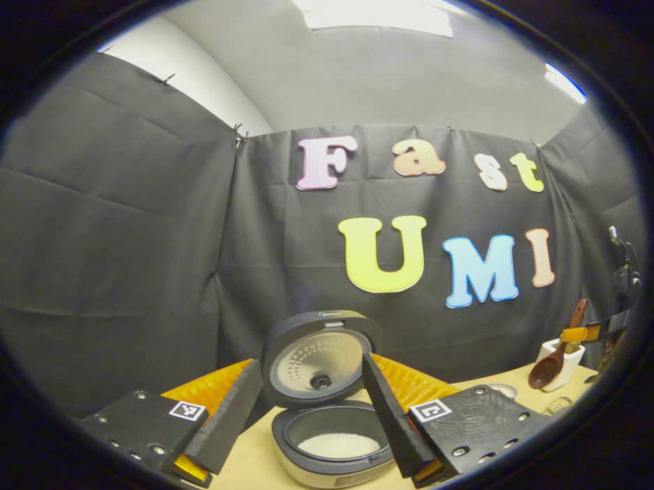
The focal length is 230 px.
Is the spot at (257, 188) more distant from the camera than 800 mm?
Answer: Yes
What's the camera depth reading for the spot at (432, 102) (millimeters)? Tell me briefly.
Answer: 1876 mm from the camera.
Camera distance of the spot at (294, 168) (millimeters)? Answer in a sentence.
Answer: I'd estimate 1076 mm.
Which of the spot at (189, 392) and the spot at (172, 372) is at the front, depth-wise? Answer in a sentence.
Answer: I'd say the spot at (189, 392).
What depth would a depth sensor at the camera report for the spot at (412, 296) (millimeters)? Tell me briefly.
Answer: Maybe 814 mm.
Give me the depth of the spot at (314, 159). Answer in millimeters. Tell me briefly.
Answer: Estimated at 1070 mm.
